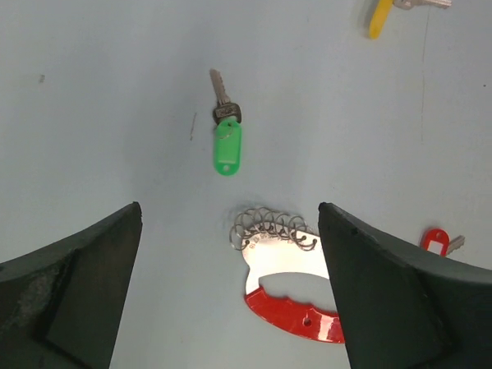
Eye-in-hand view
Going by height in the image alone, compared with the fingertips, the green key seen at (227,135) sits higher.
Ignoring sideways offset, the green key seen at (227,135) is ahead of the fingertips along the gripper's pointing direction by 12 cm.
